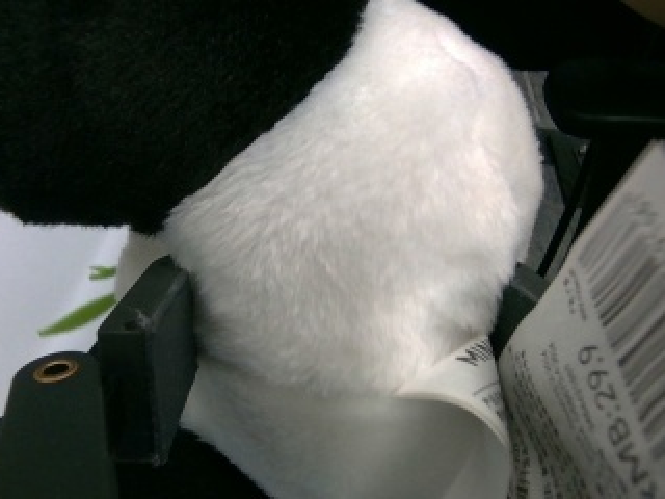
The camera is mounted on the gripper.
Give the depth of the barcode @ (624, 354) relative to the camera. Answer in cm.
Around 5.7 centimeters.

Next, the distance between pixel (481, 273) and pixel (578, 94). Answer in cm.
The distance is about 33.4 centimeters.

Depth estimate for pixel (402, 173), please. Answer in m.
Looks like 0.085 meters.

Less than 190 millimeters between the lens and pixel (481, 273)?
Yes

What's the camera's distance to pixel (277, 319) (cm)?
Pixel (277, 319) sits about 8.6 centimeters away.

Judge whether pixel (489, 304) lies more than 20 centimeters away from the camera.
No

